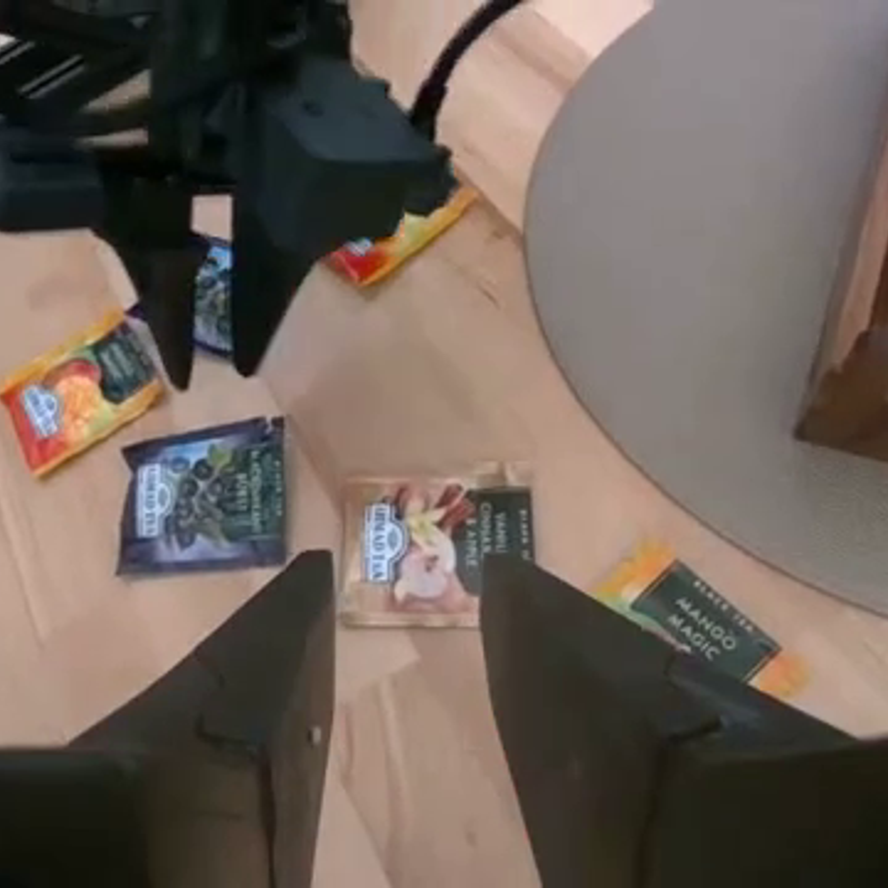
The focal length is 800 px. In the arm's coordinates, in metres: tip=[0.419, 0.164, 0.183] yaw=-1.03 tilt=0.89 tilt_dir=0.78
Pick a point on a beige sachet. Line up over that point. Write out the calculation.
Beige sachet: pixel (430, 546)
Going straight down, the gripper lands at: (530, 761)
Gap right in the picture ≈ -0.028 m
Gap up in the picture ≈ 0.079 m
Picture right, in the arm's axes = (cos(yaw), sin(yaw)) = (cos(-1.03), sin(-1.03)) = (0.515, -0.857)
Picture up, in the arm's axes = (-sin(yaw), cos(yaw)) = (0.857, 0.515)
Move = gap right × picture right + gap up × picture up = -0.028 × (0.515, -0.857) + 0.079 × (0.857, 0.515) = (0.053, 0.065) m
Target = tip + move = (0.419, 0.164) + (0.053, 0.065) = (0.472, 0.229) m
Length of the move = √(0.053² + 0.065²) = 0.084 m
Already lined up (within 0.02 m)? 0.084 ≥ 0.02, so no
